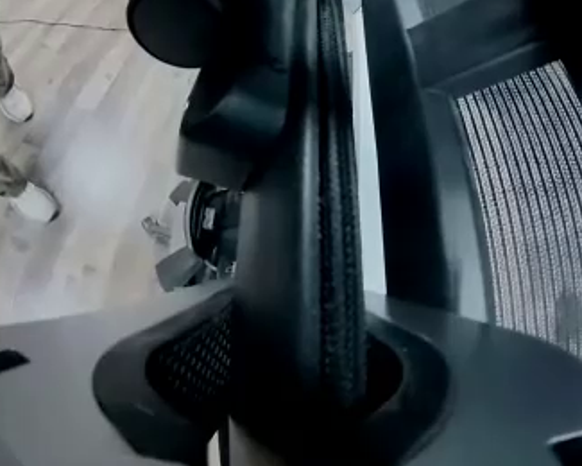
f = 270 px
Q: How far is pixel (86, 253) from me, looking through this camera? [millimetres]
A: 823
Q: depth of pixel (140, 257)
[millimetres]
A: 915
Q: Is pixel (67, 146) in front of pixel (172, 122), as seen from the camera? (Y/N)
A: Y
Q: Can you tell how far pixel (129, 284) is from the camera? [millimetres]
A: 891
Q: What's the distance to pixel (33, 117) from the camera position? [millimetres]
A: 711
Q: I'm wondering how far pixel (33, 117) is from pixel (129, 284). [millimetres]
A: 732
